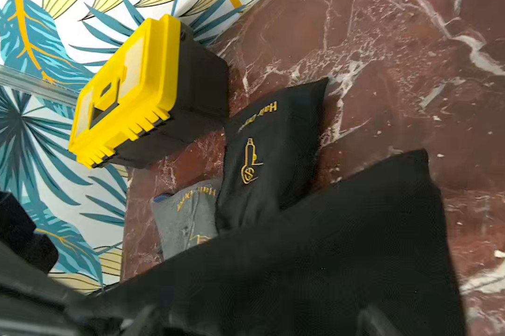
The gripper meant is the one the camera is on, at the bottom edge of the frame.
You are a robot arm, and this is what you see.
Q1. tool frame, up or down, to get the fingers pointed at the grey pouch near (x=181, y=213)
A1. Down.

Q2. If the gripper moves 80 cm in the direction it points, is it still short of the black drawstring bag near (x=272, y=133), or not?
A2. No.

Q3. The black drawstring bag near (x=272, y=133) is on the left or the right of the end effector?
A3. Right.

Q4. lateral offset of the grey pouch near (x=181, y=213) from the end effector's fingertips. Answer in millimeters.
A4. 127 mm to the left.

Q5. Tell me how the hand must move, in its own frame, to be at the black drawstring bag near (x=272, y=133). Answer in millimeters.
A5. 18 mm to the right / 97 mm down / 332 mm forward.

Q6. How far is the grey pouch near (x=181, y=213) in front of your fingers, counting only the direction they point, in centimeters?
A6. ~35.5 cm.

